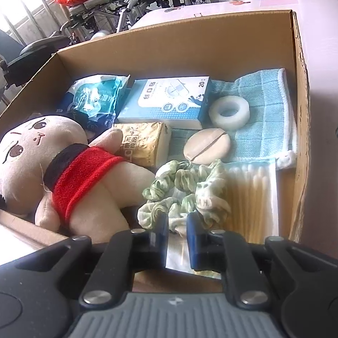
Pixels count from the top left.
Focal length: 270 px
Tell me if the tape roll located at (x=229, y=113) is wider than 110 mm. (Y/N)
N
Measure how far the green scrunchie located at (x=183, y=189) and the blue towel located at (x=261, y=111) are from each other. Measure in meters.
0.151 m
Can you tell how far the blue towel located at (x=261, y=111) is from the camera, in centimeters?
32.4 cm
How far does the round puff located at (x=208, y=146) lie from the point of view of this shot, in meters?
0.321 m
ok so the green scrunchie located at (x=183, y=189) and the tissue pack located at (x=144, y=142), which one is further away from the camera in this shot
The tissue pack
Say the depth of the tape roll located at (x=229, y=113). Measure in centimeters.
34.6 cm
